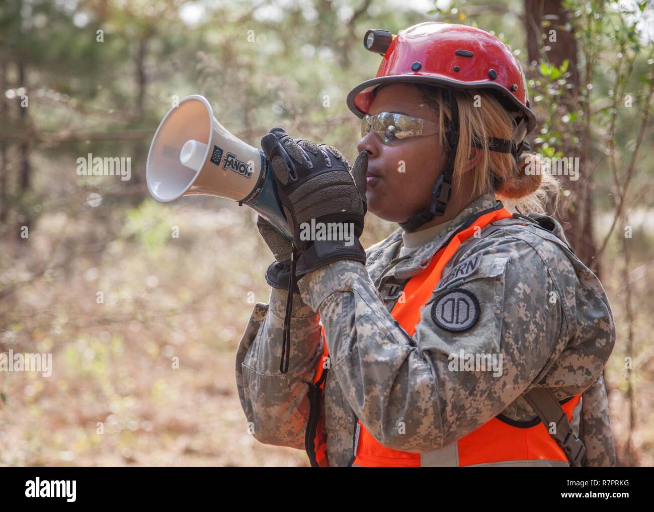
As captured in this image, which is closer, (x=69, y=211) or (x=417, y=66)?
(x=417, y=66)

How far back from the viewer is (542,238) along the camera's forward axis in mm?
1903

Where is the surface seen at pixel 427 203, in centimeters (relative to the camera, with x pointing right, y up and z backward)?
(35, 18, -221)

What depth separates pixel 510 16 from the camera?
8.48 meters

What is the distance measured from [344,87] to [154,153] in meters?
3.84

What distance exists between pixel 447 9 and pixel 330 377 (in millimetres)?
2467

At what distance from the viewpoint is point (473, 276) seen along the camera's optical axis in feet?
5.81

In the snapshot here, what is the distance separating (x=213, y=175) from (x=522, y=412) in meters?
1.16

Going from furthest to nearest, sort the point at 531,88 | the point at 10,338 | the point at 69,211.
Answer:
the point at 69,211
the point at 10,338
the point at 531,88

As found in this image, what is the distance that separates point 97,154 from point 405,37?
354 inches

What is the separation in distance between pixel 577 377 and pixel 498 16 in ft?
21.4

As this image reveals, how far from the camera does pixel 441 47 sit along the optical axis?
2225mm

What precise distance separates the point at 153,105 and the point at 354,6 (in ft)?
9.16

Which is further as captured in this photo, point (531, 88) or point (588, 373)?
point (531, 88)

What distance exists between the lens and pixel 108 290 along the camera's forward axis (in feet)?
25.9

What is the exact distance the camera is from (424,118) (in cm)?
214

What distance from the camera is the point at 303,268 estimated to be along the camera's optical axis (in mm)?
1907

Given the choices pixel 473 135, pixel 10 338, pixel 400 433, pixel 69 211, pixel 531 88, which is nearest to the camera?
pixel 400 433

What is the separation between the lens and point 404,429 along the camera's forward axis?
5.40 feet

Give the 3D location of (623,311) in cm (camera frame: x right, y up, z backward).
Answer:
(343, -64, -739)

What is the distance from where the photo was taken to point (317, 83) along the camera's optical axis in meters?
6.84

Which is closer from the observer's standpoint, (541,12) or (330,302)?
(330,302)

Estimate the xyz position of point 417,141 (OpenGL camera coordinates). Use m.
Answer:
(0.30, 0.38, -2.13)
